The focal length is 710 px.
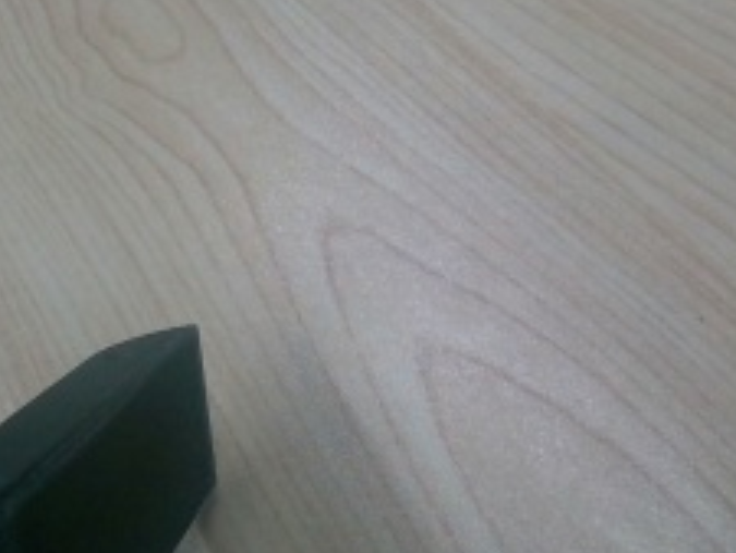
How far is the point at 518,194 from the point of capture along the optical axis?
16.1 cm

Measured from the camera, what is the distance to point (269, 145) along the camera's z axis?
0.177 metres

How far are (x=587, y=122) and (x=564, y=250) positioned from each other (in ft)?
0.124

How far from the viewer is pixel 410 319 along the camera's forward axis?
0.482 feet

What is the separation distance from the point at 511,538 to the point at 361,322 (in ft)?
0.172

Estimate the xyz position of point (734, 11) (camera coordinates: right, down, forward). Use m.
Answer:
(0.097, -0.071, 0.179)

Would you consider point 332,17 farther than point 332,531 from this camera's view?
Yes

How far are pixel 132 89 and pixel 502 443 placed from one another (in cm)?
13.2

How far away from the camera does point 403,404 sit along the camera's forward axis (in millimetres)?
137

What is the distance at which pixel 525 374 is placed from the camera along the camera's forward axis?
13.7 cm

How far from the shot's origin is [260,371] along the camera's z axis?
146 mm

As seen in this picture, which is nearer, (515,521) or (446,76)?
(515,521)

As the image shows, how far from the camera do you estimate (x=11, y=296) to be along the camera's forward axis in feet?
0.543

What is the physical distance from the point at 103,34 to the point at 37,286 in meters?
0.080

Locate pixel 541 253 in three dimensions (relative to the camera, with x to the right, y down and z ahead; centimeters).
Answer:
(3.8, -0.5, 15.2)

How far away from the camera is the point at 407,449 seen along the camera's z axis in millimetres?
133

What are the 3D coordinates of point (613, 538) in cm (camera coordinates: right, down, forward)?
(4.3, 4.6, 11.8)

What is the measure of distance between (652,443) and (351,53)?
12.4 centimetres

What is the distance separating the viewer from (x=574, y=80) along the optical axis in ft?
0.579

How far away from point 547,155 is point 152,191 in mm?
93
